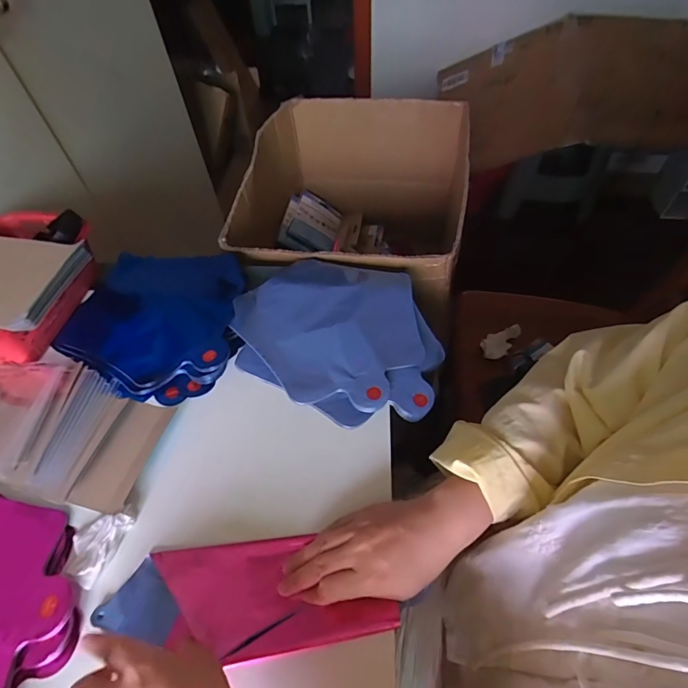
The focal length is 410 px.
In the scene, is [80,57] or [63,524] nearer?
[63,524]

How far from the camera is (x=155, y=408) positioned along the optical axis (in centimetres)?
45.5

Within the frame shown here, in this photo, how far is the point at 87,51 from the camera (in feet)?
3.318

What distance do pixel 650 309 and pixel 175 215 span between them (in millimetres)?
1381

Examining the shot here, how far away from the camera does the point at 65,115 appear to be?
111.7 centimetres

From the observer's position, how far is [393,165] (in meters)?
1.067

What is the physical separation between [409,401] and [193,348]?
259 mm

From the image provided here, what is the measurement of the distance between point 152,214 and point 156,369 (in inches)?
42.01

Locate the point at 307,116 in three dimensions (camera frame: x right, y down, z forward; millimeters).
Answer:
(-82, -514, 929)

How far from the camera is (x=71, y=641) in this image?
0.334 meters

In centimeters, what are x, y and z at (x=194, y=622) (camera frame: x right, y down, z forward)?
(-12.2, 22.7, 33.6)

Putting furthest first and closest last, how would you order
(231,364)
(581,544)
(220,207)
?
(220,207) > (231,364) > (581,544)

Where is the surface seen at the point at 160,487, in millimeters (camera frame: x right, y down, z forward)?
(-180, 141, 405)

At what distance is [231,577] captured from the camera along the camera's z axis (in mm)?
357

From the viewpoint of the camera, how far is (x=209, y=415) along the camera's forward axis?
440 mm

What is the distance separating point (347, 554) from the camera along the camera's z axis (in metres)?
0.329

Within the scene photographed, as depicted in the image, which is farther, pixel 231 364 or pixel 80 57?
pixel 80 57

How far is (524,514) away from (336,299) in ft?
1.044

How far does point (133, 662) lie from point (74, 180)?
74.5cm

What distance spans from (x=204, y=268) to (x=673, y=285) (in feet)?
3.186

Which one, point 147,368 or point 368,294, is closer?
point 147,368

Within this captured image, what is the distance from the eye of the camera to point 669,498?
0.700ft

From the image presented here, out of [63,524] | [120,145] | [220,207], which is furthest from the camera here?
[220,207]
